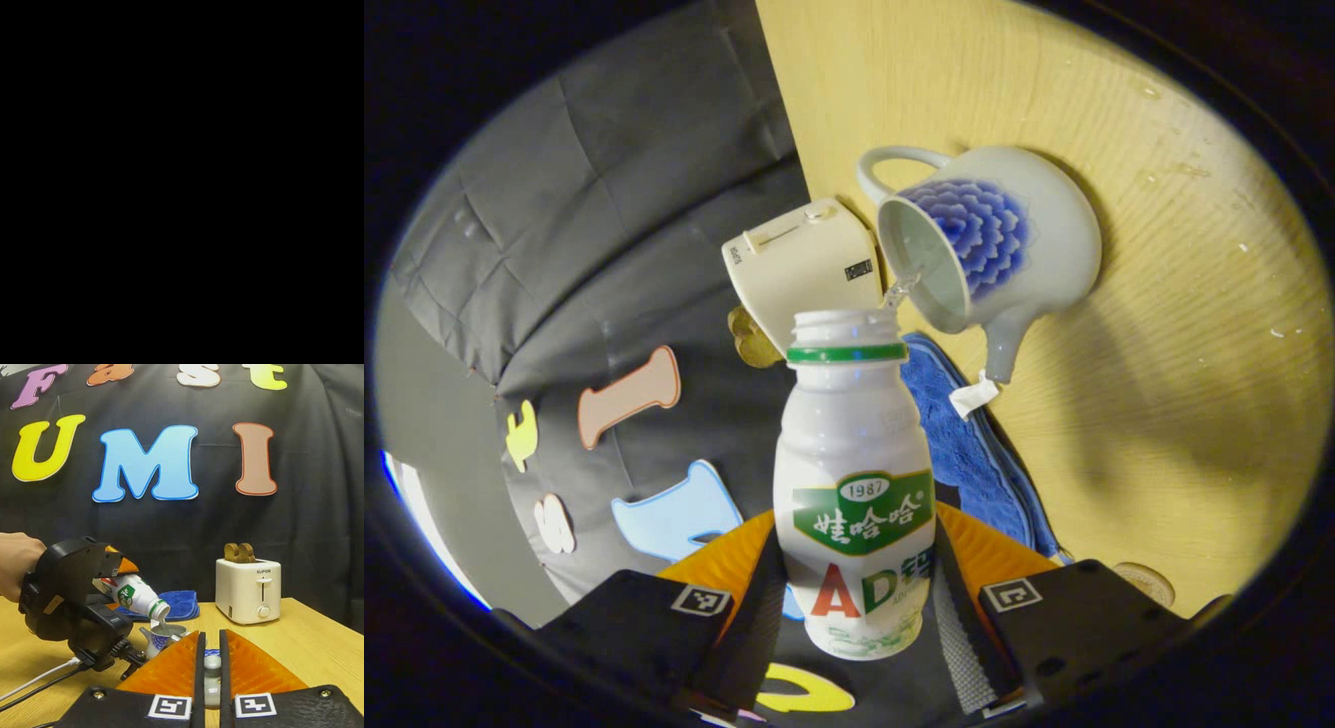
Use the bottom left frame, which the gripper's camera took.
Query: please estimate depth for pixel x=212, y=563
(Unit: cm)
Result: 76.3 cm.
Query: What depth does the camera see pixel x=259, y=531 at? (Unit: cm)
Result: 75.7 cm.
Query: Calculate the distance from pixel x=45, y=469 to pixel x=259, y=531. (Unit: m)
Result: 0.839 m.
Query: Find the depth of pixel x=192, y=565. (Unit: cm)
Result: 76.5 cm.
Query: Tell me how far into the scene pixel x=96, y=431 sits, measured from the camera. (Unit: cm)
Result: 78.0 cm.
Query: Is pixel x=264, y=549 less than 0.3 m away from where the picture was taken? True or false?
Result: False.
